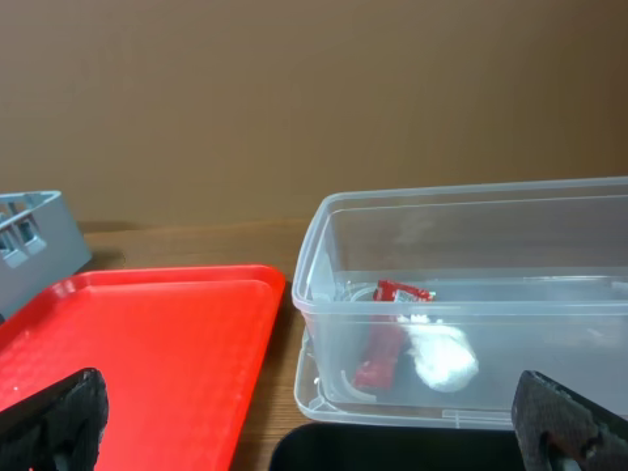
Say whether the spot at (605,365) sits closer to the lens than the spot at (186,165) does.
Yes
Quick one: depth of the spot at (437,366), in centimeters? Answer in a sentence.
In camera coordinates, the spot at (437,366) has a depth of 27.4 cm.
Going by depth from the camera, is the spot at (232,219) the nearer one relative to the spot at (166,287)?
No
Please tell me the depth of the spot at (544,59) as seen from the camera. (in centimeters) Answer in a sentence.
As far as I can tell, the spot at (544,59) is 50.0 cm from the camera.
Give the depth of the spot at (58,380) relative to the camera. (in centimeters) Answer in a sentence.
The spot at (58,380) lies at roughly 37.1 cm from the camera.
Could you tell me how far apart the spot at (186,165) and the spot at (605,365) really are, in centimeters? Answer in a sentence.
The distance from the spot at (186,165) to the spot at (605,365) is 54.3 cm.
